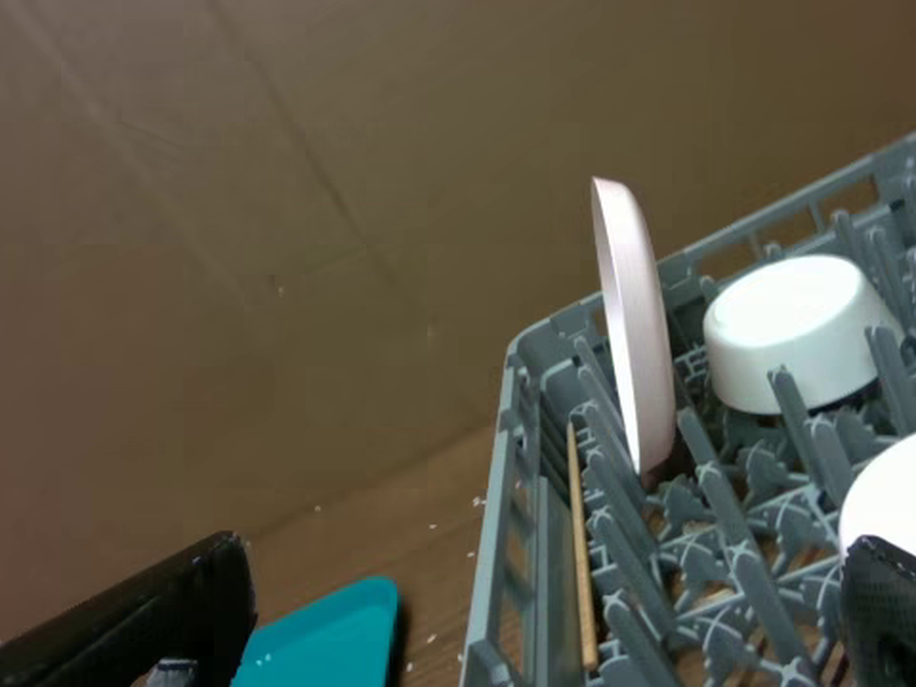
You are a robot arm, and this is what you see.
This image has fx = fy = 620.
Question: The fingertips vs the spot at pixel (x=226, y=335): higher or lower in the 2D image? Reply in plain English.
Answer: In the 2D image, the fingertips appear lower than the spot at pixel (x=226, y=335).

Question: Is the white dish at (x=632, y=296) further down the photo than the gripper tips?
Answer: Nope.

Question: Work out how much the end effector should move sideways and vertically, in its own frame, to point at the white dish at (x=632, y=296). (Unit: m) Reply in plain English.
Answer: The in-plane displacement from the gripper axis to the white dish at (x=632, y=296) amounts to 0.042 m to the right and 0.035 m down.

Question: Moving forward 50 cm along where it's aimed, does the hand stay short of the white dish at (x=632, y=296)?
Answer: Nope

